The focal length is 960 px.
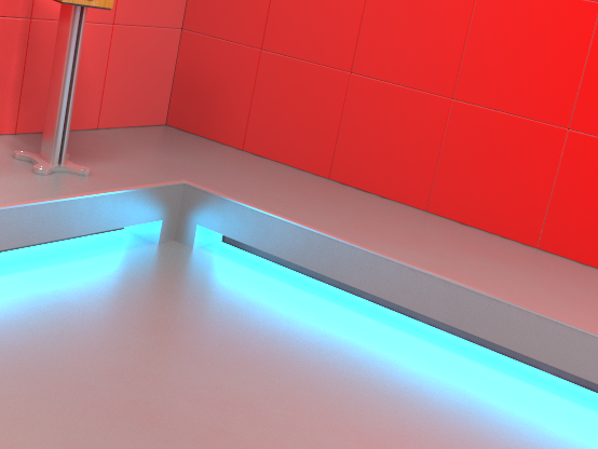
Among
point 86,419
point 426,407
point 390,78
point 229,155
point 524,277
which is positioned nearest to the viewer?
point 86,419

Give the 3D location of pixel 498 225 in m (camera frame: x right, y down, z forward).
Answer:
(0.82, 0.00, 4.00)

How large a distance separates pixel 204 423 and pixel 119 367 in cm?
35

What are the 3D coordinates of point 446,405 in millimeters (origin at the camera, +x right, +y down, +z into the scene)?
(438, 537, 2921)

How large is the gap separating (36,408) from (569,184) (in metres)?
2.32

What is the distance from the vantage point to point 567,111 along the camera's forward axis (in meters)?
3.79

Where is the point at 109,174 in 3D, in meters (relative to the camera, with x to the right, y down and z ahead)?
(-0.74, -0.20, 3.72)

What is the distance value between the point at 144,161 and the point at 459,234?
4.42 ft

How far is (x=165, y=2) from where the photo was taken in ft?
15.1

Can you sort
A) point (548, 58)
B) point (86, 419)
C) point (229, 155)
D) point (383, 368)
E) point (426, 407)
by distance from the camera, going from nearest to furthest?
point (86, 419), point (426, 407), point (383, 368), point (548, 58), point (229, 155)

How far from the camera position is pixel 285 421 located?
261cm

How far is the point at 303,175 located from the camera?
14.4ft

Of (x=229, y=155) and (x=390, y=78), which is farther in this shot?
(x=229, y=155)

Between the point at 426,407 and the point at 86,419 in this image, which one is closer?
the point at 86,419

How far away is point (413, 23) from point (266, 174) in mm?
921

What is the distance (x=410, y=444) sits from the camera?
264 cm

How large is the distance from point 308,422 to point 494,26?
6.56ft

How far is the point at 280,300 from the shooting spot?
3485 millimetres

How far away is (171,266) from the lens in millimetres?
3604

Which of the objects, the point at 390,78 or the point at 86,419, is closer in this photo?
the point at 86,419

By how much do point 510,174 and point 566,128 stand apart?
0.96 ft

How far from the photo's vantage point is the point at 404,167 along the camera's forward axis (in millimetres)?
4195

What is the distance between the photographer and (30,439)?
88.8 inches
